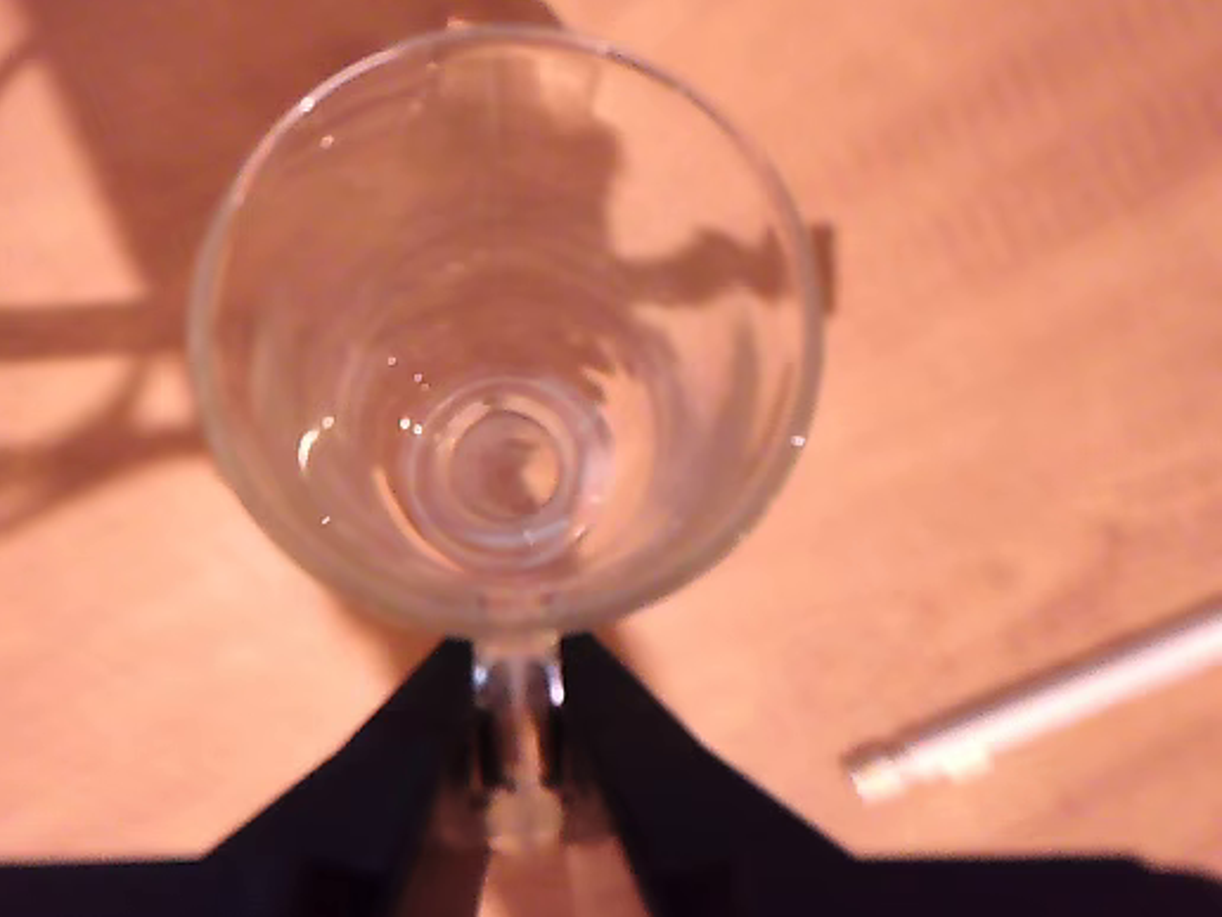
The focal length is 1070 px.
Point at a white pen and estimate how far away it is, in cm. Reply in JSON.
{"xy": [1045, 712], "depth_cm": 25.4}
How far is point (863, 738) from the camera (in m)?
0.25
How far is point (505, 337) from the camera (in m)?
0.14
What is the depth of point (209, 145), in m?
0.23
